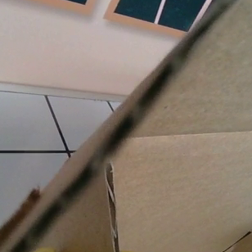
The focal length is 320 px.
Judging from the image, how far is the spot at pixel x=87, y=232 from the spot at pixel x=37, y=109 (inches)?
around 13.2 in
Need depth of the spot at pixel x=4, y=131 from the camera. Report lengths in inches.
around 13.4 in
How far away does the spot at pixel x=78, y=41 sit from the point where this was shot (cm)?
around 43.5 cm
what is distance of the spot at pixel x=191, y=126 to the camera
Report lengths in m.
around 0.117 m
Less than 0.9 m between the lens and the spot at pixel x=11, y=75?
yes
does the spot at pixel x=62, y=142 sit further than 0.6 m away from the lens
no
